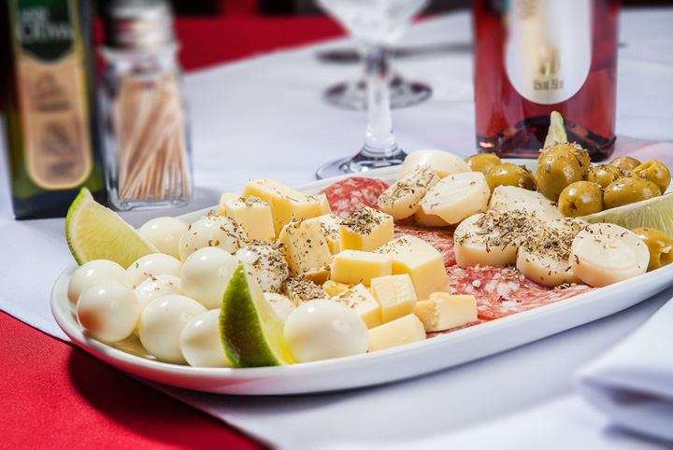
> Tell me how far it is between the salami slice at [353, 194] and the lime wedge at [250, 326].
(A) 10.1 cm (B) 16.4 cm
(B) 16.4 cm
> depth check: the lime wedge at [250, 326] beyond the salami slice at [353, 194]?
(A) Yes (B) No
(B) No
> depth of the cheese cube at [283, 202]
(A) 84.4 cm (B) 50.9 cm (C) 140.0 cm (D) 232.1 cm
(B) 50.9 cm
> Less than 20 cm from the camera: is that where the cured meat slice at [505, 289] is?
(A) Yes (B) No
(B) No
